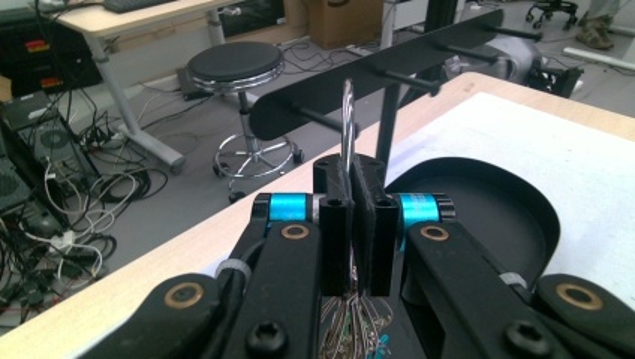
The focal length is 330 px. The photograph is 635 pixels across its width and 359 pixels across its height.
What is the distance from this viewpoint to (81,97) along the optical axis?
200.7 centimetres

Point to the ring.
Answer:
(346, 118)

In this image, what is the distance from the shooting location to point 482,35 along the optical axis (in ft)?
0.836

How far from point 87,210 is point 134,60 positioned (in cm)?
69.6

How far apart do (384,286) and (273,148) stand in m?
1.468

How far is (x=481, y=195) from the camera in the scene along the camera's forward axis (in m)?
0.367

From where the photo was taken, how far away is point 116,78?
1397mm

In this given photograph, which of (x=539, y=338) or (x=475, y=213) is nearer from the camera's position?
(x=539, y=338)

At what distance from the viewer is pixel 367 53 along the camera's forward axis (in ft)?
7.611

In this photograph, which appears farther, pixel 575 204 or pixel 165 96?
pixel 165 96

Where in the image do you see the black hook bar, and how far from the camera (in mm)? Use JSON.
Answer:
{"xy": [390, 68], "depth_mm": 201}

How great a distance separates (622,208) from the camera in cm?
34.9

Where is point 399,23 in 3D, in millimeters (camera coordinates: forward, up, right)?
(2035, 984, 512)

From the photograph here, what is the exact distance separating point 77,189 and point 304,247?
5.072 feet

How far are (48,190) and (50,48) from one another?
1297mm

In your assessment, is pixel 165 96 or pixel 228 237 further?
pixel 165 96

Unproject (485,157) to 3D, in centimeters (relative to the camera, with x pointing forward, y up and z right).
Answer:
(42.3, 2.8, 22.0)

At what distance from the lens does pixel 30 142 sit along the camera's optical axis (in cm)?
116.7

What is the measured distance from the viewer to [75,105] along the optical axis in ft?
6.322
